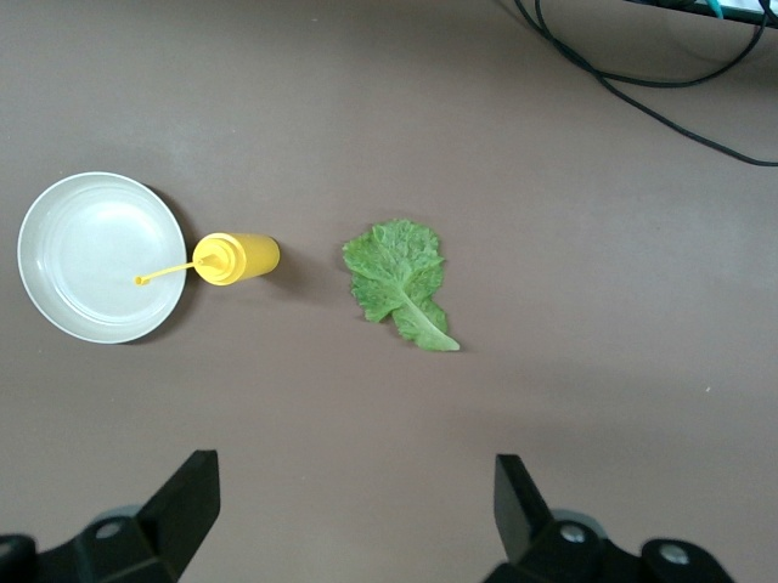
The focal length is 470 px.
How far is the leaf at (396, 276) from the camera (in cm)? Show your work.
True size ≈ 13.9 cm
Edges: (387, 222), (408, 339)
Apparent size = √((408 - 387)² + (339 - 222)²) = 119 px
Distance from the camera = focal length × true size / apparent size = 470 × 13.9 / 119 = 54.9 cm
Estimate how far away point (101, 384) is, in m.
0.583
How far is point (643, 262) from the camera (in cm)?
55.7
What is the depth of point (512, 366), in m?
0.572
